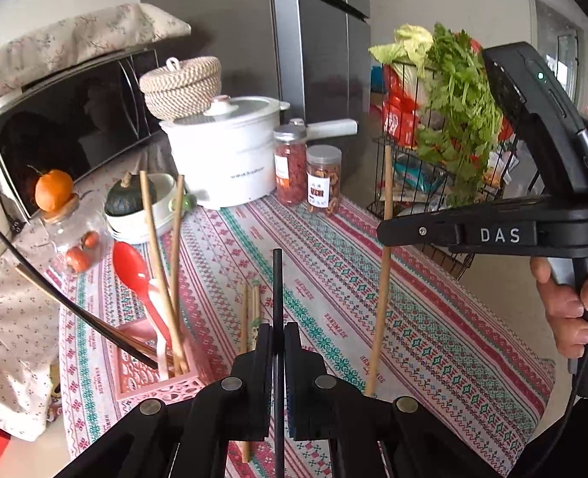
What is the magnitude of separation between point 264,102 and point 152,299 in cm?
46.1

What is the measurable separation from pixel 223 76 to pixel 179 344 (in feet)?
2.589

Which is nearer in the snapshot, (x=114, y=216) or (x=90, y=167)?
(x=114, y=216)

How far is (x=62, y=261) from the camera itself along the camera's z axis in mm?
366

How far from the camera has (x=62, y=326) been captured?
29.4 cm

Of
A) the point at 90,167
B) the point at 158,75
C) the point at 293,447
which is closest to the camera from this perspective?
the point at 293,447

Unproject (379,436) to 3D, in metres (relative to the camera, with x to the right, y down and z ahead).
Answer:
(0.027, 0.058, 0.059)

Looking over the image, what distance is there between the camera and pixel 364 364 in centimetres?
26.9

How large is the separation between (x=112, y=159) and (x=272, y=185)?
42.8 centimetres

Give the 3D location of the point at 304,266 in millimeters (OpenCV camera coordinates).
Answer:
(15, 42, 393)

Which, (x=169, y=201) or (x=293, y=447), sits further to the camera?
(x=169, y=201)

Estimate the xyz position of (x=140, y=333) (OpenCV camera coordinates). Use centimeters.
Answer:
(-14.9, 8.9, 21.2)

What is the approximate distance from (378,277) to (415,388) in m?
0.171

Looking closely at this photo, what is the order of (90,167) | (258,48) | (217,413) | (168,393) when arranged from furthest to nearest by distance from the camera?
(258,48), (90,167), (168,393), (217,413)

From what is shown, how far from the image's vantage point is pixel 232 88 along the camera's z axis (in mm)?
707

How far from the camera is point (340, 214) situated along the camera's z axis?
0.497 metres

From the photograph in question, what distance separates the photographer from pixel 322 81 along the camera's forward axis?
71.4 centimetres

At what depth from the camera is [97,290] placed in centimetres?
35.4

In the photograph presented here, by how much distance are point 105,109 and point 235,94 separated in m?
0.395

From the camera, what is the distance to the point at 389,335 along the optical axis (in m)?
0.296

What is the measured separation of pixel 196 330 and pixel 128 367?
12.6cm

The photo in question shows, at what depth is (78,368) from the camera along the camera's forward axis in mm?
243
